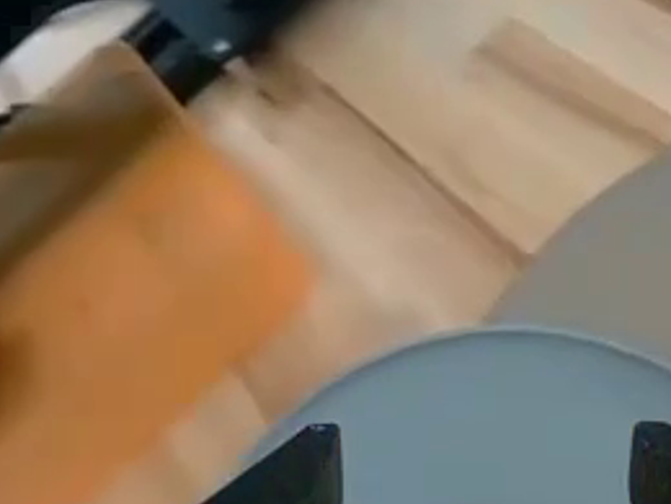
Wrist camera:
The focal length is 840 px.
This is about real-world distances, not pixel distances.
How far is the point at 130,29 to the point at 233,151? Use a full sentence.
A string stretched from the point at 130,29 to the point at 233,151 would measure 0.131 meters.
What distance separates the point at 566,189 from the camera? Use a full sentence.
The point at 566,189 is at a depth of 0.382 meters.
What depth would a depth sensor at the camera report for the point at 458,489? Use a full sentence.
From the viewpoint of this photo, the point at 458,489 is 0.324 meters away.
